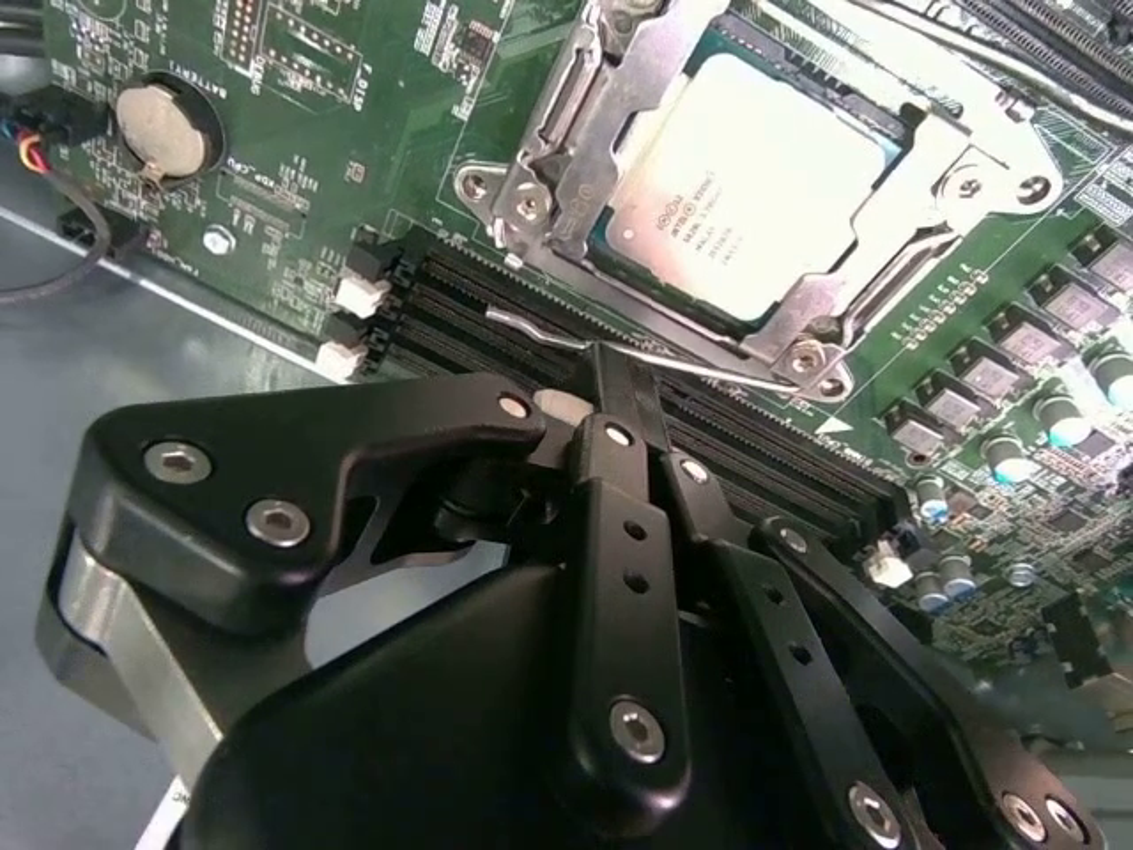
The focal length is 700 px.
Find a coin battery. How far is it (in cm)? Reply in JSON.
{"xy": [156, 124], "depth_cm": 15.2}
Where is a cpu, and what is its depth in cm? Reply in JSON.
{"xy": [753, 177], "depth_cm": 13.3}
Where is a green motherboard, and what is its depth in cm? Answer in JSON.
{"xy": [303, 73], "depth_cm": 14.5}
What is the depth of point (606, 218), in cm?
14.6
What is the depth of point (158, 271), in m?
0.183
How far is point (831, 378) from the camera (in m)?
0.166
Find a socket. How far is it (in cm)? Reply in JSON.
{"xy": [533, 160], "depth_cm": 14.3}
